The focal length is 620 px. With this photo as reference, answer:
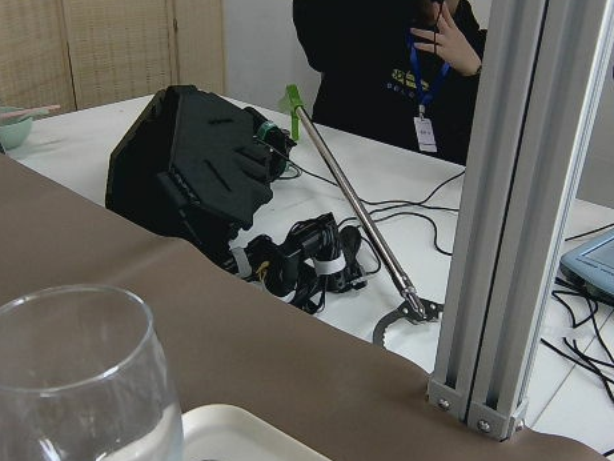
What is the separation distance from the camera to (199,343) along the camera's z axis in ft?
1.74

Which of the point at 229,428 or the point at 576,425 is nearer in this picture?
the point at 229,428

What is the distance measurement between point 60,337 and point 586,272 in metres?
0.71

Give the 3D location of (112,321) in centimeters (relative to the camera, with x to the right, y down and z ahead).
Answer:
(-7.8, 3.7, 25.0)

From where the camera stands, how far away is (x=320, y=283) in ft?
2.42

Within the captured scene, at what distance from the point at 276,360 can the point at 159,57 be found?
76.89 inches

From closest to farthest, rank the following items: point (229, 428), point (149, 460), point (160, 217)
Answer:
point (149, 460), point (229, 428), point (160, 217)

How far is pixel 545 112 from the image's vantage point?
1.114 ft

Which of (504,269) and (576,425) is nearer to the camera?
(504,269)

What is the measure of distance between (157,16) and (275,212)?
148.2cm

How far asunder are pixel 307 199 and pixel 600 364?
0.53 metres

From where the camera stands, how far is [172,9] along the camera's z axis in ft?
7.31

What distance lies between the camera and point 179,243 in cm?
66.5

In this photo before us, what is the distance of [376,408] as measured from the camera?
464 millimetres

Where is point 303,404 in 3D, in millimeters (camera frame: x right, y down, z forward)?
(-3, 131, 468)

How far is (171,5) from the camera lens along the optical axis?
7.273 feet

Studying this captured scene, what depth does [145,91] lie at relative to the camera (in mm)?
2251

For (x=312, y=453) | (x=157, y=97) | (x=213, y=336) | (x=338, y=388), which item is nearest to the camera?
(x=312, y=453)

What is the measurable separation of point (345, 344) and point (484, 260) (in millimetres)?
176

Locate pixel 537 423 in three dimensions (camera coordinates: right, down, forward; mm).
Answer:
(224, 187, 598)

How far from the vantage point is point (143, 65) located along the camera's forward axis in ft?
7.24

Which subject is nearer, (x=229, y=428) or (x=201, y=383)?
(x=229, y=428)

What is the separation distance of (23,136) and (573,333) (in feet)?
3.40
